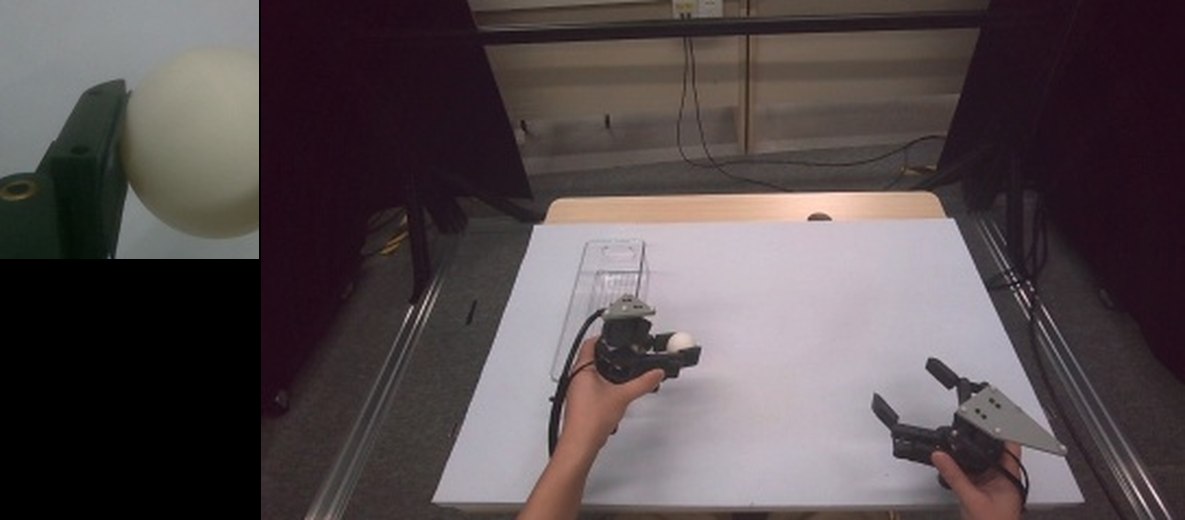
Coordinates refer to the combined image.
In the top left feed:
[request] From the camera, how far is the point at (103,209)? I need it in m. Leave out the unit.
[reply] 0.080
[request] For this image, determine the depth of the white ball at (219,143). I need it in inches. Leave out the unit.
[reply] 2.7
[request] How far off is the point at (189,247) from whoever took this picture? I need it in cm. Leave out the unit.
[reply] 17.4
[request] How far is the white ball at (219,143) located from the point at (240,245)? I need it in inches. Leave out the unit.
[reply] 4.8
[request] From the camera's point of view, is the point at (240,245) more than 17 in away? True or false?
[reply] False
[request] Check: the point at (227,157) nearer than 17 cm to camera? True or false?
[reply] True
